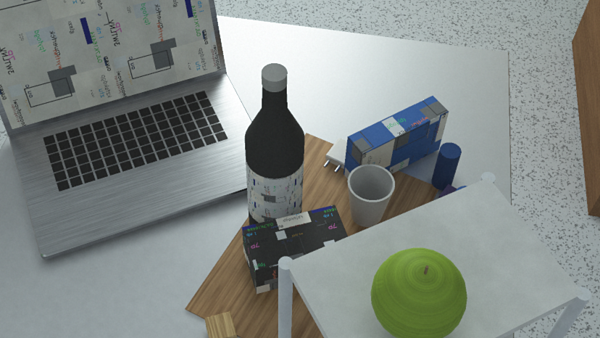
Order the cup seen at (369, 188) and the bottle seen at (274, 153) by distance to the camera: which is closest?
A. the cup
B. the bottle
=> B
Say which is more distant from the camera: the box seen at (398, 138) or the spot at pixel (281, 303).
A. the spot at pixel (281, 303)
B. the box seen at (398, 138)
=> B
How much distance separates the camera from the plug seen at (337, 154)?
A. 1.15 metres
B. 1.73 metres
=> A
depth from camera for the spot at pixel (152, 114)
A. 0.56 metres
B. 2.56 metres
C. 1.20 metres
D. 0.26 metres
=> C
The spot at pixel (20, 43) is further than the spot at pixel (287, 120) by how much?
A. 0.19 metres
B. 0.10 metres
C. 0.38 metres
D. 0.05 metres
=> A
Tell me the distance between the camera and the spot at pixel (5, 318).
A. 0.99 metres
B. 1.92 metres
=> A
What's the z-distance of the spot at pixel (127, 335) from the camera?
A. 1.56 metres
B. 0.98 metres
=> B
